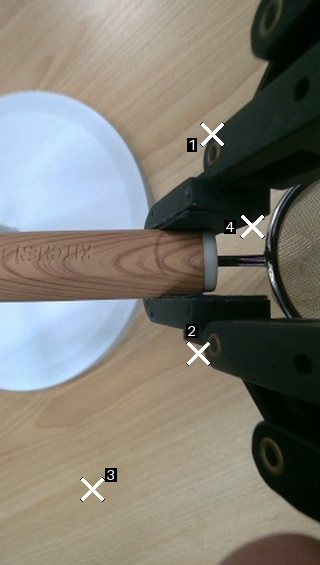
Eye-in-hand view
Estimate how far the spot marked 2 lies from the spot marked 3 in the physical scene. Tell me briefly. 11.9cm
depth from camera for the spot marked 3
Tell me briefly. Roughly 19.3cm.
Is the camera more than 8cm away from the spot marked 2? Yes
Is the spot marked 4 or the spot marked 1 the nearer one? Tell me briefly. The spot marked 1, by the look of it.
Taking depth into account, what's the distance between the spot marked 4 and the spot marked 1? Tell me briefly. 10.2cm or so.
